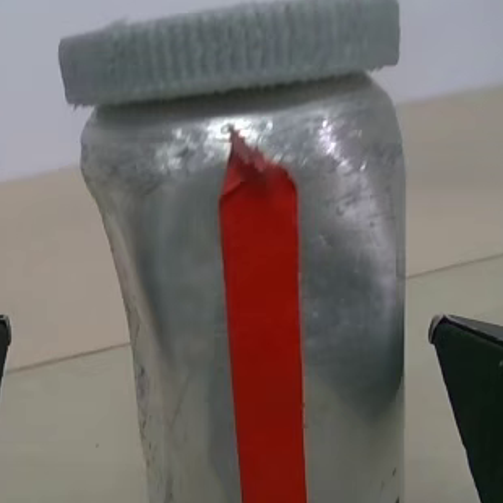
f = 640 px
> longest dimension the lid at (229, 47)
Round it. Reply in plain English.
Judging from the image, the lid at (229, 47) is about 5 cm long.
